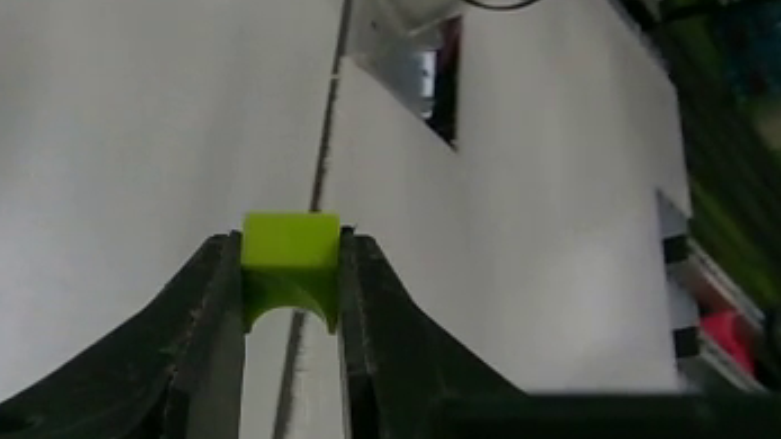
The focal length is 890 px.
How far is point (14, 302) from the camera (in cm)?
35.1
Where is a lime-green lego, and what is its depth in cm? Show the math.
Position in the image: (289, 248)
Edge pixels: (290, 214), (290, 307)
Apparent size = 307 - 214 = 93 px
True size: about 1.5 cm
Distance from the camera = focal length * true size / apparent size = 890 * 1.5 / 93 = 14.4 cm
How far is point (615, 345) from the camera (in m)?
0.767
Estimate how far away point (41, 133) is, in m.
0.387
